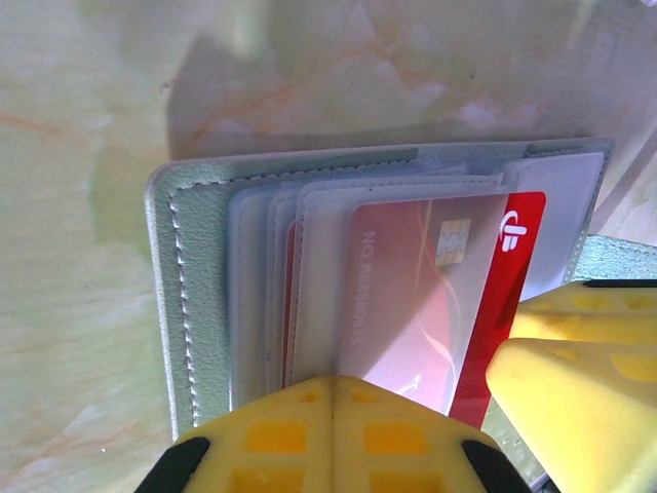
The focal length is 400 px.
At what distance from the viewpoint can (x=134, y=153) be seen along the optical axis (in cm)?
6.0

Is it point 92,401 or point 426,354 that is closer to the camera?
point 92,401

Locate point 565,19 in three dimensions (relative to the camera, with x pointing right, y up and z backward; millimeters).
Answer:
(65, 62, -109)

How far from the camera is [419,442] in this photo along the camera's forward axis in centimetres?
6.4

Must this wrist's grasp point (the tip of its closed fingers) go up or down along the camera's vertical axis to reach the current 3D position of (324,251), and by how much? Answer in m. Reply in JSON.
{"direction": "up", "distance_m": 0.029}

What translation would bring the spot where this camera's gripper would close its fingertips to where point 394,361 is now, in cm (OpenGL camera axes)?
(1.6, 0.1, -0.7)

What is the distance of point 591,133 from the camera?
0.143 m

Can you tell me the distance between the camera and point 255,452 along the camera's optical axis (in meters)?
0.061

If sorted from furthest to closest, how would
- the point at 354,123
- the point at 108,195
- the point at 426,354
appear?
1. the point at 426,354
2. the point at 354,123
3. the point at 108,195

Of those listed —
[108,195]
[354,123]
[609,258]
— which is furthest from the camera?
[609,258]

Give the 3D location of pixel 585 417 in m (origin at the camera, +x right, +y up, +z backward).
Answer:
(0.054, -0.036, -0.084)

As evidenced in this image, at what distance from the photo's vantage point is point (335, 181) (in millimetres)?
76

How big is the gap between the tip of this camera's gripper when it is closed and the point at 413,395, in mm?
31

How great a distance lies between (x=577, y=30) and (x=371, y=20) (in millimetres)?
77

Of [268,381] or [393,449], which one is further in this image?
[268,381]

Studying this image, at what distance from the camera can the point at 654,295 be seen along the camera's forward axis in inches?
4.55

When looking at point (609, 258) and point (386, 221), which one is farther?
point (609, 258)

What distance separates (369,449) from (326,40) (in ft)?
0.227

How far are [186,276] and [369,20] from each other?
0.057 meters

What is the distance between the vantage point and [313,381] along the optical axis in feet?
0.282

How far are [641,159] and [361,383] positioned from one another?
0.178m

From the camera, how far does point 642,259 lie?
167 millimetres

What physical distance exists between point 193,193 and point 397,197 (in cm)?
4.0

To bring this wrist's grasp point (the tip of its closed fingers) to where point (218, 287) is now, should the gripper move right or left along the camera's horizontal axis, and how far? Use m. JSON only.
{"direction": "left", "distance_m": 0.021}

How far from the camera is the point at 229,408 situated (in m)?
0.087

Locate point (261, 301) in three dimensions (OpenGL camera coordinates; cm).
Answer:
(-1.3, -1.0, -7.6)

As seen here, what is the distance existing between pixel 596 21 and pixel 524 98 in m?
0.036
